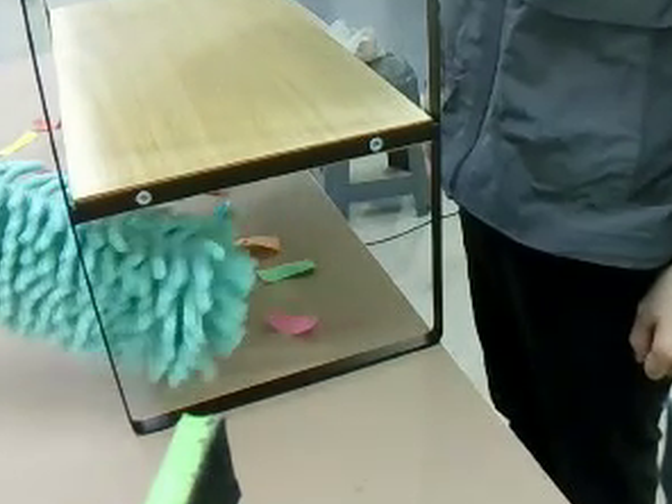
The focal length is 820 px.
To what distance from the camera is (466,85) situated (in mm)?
721

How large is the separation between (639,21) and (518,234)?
0.709 feet

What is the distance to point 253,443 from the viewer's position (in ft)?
1.556

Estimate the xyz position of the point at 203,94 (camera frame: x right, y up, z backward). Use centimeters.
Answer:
(-8.4, 9.8, -50.3)

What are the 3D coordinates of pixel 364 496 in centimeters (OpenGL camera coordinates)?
(1.4, -13.4, -43.5)

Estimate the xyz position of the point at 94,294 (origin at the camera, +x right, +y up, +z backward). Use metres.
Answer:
(-0.136, -0.025, -0.446)

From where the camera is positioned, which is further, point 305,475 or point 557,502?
point 305,475

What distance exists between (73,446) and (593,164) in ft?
1.359

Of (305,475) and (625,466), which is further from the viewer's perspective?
(625,466)

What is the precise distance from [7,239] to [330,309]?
0.235 meters

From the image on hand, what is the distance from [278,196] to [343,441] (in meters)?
0.304

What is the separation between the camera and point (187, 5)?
0.689m

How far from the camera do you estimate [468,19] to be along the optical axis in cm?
69.5

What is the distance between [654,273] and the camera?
0.653 m

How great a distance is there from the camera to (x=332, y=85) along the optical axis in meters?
0.505

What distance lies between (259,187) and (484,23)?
0.249 m

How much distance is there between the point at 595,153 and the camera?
0.583 m

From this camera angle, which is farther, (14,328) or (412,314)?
(412,314)

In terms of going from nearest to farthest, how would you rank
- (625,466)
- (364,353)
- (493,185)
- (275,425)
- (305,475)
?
(305,475) < (275,425) < (364,353) < (493,185) < (625,466)

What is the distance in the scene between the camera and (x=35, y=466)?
0.464 m

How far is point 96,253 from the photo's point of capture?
0.447 metres

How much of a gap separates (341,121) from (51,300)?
0.642 feet

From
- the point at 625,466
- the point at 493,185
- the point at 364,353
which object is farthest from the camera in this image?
the point at 625,466
